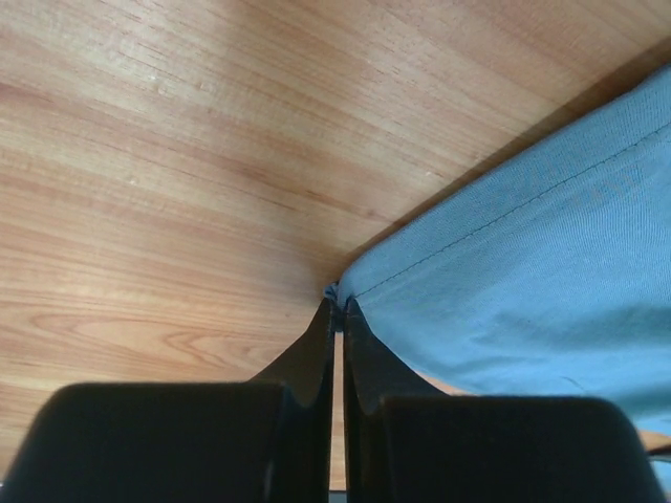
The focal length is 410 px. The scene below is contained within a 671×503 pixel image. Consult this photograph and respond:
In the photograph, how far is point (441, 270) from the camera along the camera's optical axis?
141 millimetres

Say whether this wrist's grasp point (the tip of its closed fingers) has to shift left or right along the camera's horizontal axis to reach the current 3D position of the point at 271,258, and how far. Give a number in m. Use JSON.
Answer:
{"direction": "left", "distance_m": 0.022}

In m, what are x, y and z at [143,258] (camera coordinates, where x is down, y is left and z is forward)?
(0.001, 0.061, 0.124)

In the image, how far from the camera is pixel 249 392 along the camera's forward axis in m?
0.033

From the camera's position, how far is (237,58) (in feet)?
0.285

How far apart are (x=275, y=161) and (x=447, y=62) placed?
1.88 inches

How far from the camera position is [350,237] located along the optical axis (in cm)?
12.8

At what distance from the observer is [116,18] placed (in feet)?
0.260

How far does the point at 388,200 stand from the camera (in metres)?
0.119

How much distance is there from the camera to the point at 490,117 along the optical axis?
0.104 meters

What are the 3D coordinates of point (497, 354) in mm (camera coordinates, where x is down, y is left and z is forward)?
(46, -71, 186)

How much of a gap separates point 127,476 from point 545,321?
17.4 cm

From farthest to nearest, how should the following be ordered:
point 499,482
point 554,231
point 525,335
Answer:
point 525,335 > point 554,231 > point 499,482

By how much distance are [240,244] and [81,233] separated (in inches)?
1.74

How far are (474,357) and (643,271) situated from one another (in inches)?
2.95

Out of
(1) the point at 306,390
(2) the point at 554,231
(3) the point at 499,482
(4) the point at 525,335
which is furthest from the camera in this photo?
(4) the point at 525,335

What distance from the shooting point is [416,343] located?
0.568ft

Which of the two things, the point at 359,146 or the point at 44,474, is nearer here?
the point at 44,474

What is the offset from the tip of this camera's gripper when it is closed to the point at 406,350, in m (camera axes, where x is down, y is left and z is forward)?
(0.021, -0.029, 0.027)

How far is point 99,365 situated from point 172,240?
0.078 meters

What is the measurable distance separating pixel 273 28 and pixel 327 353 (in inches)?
2.83

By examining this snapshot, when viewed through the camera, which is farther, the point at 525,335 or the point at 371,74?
the point at 525,335

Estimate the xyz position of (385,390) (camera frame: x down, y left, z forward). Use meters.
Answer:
(0.025, -0.008, 0.074)

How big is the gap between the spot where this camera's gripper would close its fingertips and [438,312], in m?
0.040

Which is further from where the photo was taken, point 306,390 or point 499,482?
point 306,390

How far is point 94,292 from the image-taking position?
0.132 metres

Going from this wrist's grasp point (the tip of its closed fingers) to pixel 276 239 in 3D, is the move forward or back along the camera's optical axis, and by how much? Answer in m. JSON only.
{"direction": "back", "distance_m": 0.024}
